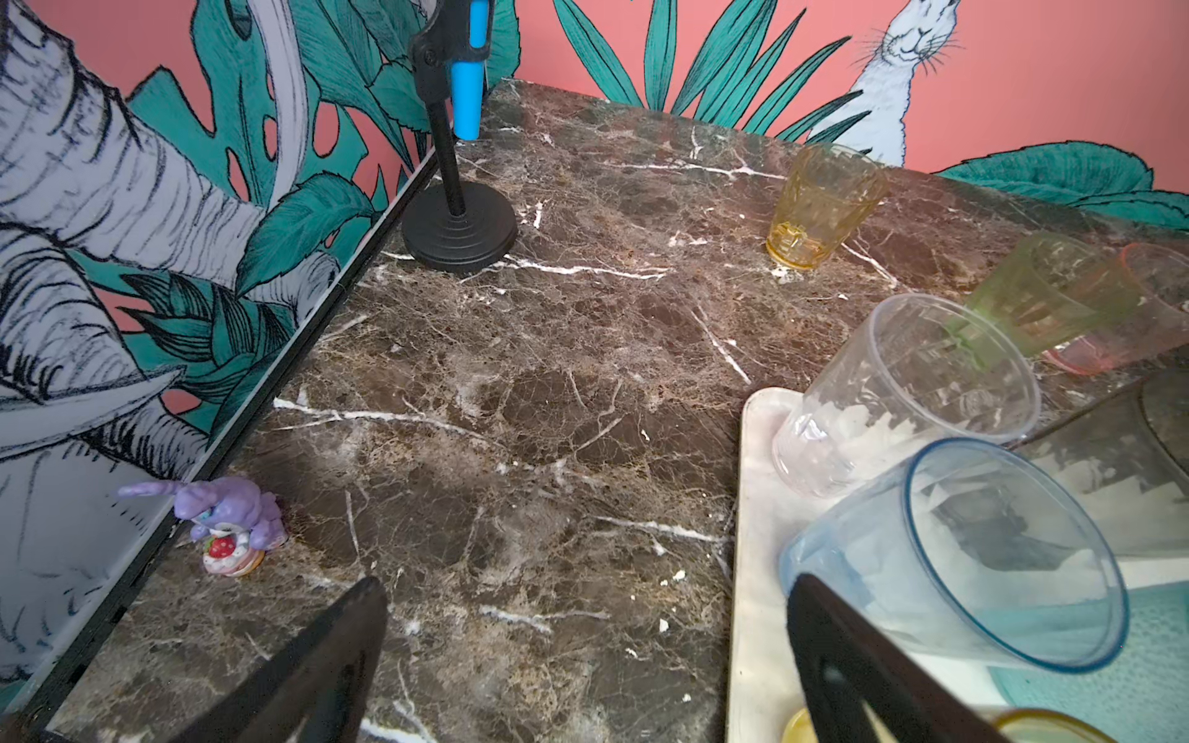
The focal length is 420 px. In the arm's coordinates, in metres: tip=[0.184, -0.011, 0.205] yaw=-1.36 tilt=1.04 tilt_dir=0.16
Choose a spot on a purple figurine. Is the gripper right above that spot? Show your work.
Purple figurine: at (225, 521)
Where the gripper would land: (548, 632)
Gap right in the image ≈ -0.187 m
Gap up in the image ≈ 0.050 m
Image right, in the arm's axes = (cos(yaw), sin(yaw)) = (cos(-1.36), sin(-1.36)) = (0.209, -0.978)
Image up, in the arm's axes = (-sin(yaw), cos(yaw)) = (0.978, 0.209)
Move = gap right × image right + gap up × image up = -0.187 × (0.209, -0.978) + 0.050 × (0.978, 0.209) = (0.010, 0.193) m
Target = tip + move = (0.184, -0.011) + (0.010, 0.193) = (0.194, 0.182) m
Distance to move = √(0.010² + 0.193²) = 0.193 m
Lined up (within 0.02 m)? 0.193 ≥ 0.02, so no
